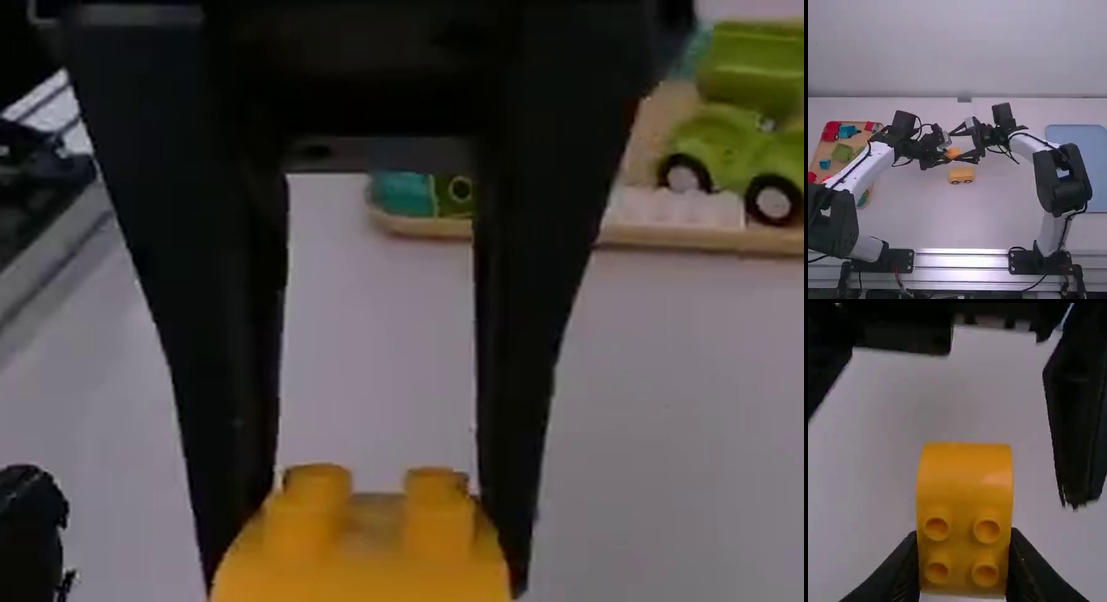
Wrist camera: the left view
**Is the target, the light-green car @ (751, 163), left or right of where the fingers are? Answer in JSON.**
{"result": "right"}

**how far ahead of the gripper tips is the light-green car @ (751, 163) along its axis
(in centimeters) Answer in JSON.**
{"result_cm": 35.4}

